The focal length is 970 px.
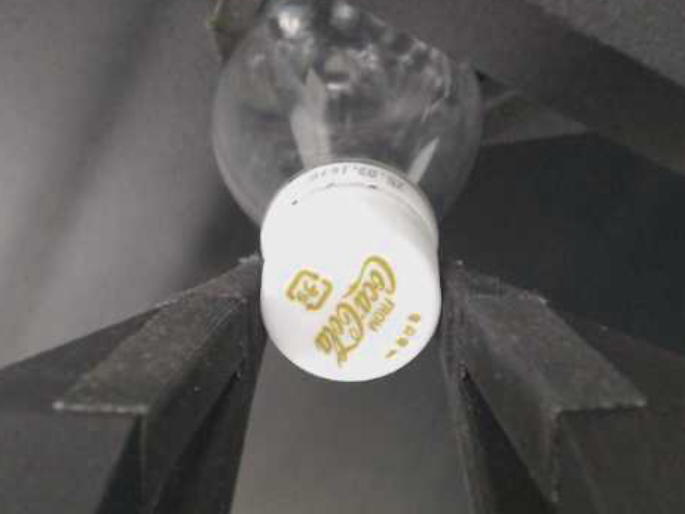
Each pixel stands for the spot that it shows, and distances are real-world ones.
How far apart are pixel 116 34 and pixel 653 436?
29.0cm

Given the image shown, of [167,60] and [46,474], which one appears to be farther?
[167,60]

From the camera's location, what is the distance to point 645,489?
0.078 metres

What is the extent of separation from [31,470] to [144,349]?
0.029 m

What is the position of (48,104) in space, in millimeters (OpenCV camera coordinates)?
(-106, -55, 347)

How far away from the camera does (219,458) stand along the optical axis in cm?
13.2

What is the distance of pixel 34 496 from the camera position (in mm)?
79

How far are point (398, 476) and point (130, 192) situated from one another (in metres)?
0.167

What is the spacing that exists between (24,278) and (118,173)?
0.060m

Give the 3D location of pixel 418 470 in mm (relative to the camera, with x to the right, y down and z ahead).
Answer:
(33, 92, 415)

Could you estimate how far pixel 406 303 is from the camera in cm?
15.3

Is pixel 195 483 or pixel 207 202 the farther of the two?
pixel 207 202

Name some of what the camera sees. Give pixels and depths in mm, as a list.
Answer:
- cap (349, 287): 152 mm

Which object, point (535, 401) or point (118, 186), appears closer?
point (535, 401)

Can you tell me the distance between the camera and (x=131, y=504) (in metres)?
0.095

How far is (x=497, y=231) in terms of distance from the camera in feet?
1.208

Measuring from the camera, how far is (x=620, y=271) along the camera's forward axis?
14.78 inches

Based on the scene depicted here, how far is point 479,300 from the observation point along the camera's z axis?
0.128m
